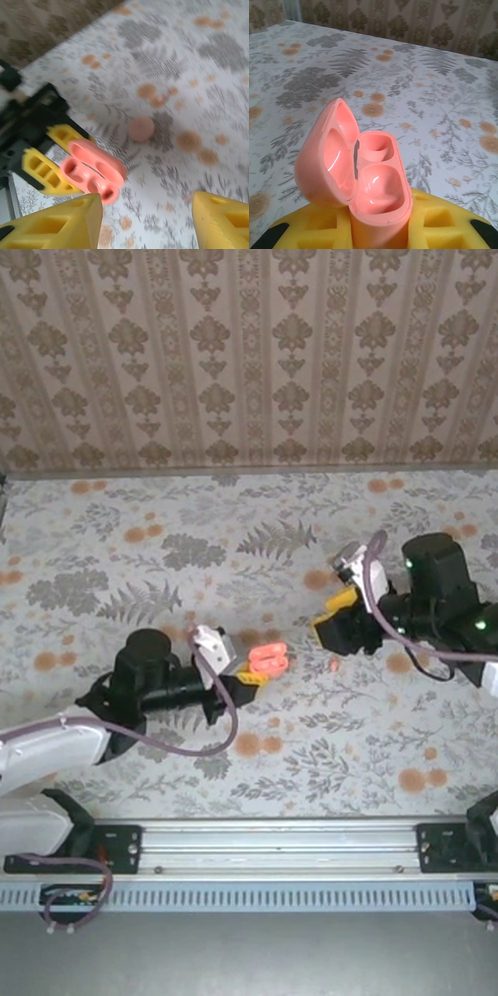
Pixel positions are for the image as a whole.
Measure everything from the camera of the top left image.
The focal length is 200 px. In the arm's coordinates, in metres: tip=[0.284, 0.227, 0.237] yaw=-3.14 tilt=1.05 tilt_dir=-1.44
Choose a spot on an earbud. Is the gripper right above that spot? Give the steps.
Earbud: at (161, 98)
Spot straight below the gripper: (184, 240)
Gap right in the image: about -0.015 m
Gap up in the image: about 0.248 m
Image right, in the arm's axes = (cos(yaw), sin(yaw)) = (cos(-3.14), sin(-3.14)) = (-1.000, -0.002)
Image up, in the arm's axes = (-sin(yaw), cos(yaw)) = (0.002, -1.000)
Move = gap right * image right + gap up * image up = -0.015 * (-1.000, -0.002) + 0.248 * (0.002, -1.000) = (0.015, -0.248) m
Target = tip + move = (0.284, 0.227) + (0.015, -0.248) = (0.299, -0.021) m
Distance to move = sqrt(0.015^2 + (-0.248)^2) = 0.248 m
Lined up (within 0.02 m)? 0.248 >= 0.02, so no
